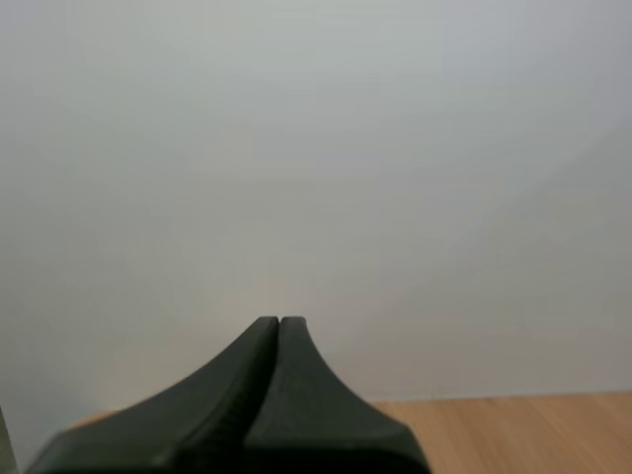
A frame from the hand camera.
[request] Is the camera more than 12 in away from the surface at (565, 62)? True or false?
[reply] true
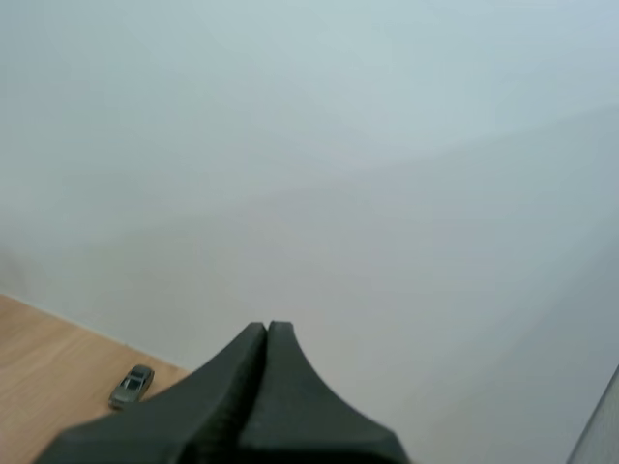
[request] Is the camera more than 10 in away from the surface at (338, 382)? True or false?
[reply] true
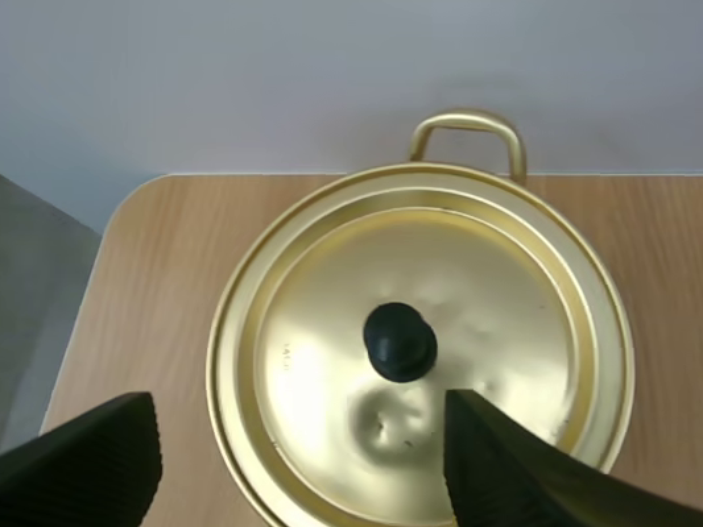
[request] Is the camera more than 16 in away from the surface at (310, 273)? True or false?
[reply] false
